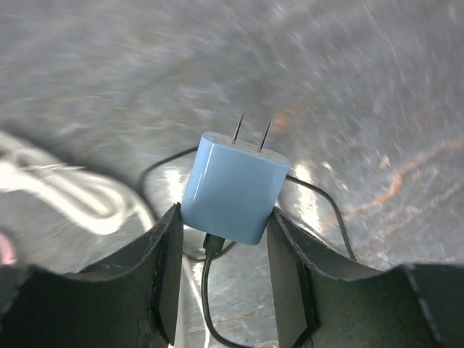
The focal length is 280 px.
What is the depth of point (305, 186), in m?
0.25
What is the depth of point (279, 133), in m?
0.25
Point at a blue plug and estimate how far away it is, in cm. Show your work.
Location: (237, 177)
Opposite edges: (194, 164), (280, 190)
Span in pixels = sqrt((280 - 194)**2 + (190 - 164)**2) = 90 px
Actual span ~ 4.1 cm
Distance from the camera = focal length * actual span / span in pixels = 280 * 4.1 / 90 = 12.8 cm
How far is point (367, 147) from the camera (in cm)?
24.1
